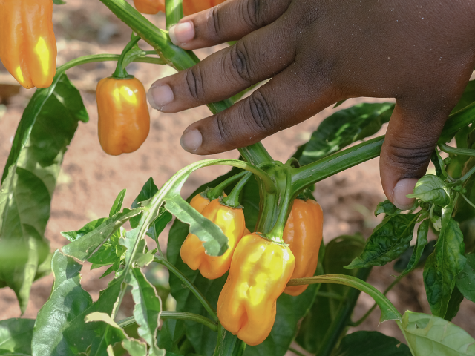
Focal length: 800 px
range to the ripening pepper at (x=254, y=288): 14.5 inches
the ripening pepper at (x=254, y=288) - width: 1.0 inches
the ripening pepper at (x=254, y=288) maximum length: 1.9 inches
the cluster of peppers at (x=255, y=260) est. width: 2.5 inches
